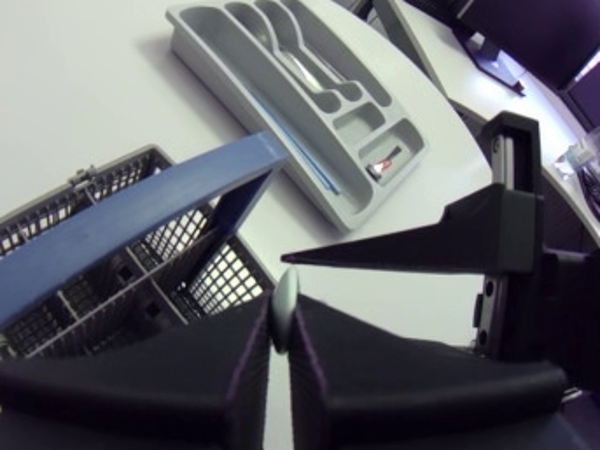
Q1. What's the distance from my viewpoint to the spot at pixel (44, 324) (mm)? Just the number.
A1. 249

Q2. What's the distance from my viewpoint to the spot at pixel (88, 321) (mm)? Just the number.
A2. 186

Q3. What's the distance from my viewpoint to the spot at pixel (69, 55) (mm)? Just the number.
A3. 389

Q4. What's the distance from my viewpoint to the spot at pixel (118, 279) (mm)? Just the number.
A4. 236

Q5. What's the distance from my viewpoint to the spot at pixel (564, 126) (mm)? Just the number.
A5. 1520

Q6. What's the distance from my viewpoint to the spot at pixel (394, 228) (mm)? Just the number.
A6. 521

